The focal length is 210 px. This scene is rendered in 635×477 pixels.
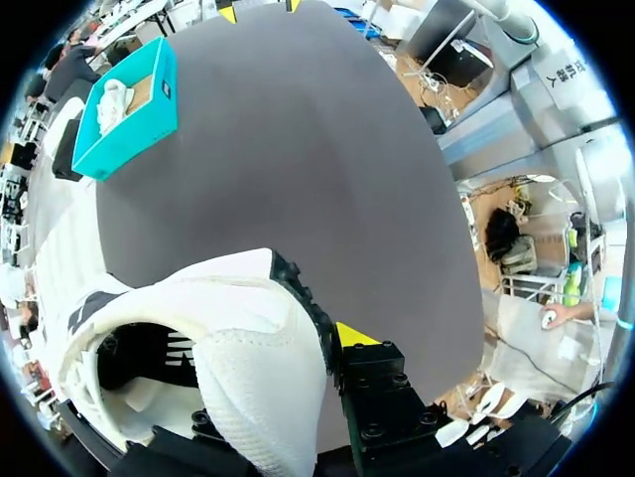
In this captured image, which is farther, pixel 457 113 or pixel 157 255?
pixel 457 113

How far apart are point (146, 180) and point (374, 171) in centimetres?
55.0

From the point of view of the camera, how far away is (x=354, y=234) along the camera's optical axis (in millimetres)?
430

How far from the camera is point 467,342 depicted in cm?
47.2

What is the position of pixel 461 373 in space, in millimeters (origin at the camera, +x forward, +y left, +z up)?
(471, -489, -432)

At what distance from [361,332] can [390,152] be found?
42.2 centimetres

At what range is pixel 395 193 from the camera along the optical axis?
445mm

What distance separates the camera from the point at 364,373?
7.1 cm

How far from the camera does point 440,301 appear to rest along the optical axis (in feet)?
1.497

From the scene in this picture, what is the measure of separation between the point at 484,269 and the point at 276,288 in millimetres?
1949

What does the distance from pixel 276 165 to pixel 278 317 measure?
39.6 cm

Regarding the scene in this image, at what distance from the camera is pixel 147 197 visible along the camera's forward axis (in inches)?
14.66

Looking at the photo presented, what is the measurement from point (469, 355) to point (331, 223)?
62.5cm

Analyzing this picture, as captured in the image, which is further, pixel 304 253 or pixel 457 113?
pixel 457 113

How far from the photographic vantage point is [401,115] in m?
0.456

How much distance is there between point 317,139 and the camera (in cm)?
42.5

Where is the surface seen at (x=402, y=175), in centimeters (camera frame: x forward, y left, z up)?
(44.9, -20.6, 16.1)

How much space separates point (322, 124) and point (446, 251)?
435mm

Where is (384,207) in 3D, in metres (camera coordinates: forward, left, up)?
(0.440, -0.152, 0.080)

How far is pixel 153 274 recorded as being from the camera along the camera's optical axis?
1.216ft

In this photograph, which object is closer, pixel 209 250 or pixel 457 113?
pixel 209 250
